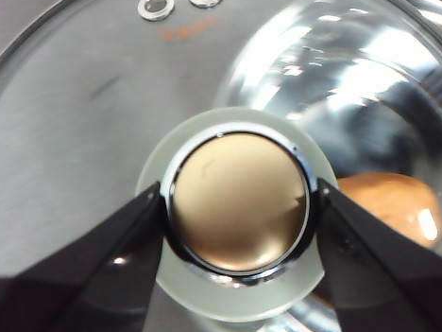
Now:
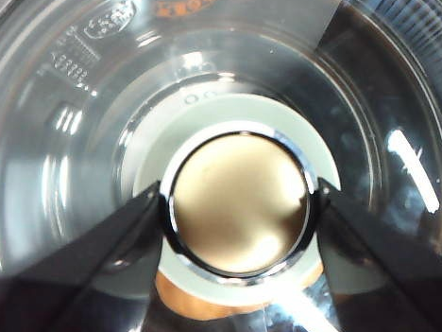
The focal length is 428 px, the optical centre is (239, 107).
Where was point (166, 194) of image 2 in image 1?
moved
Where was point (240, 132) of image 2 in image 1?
moved
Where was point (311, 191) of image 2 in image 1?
moved
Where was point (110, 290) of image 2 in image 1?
on the gripper
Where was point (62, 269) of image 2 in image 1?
on the gripper
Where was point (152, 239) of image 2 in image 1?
on the gripper
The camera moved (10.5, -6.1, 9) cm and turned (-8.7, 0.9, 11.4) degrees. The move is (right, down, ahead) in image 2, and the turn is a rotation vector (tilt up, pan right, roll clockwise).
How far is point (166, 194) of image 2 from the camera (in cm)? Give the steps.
In image 1: it moved, so can't triangulate
Depth ≈ 11.7 cm
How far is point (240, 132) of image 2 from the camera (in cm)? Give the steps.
In image 1: it moved, so can't triangulate
Depth ≈ 11.9 cm
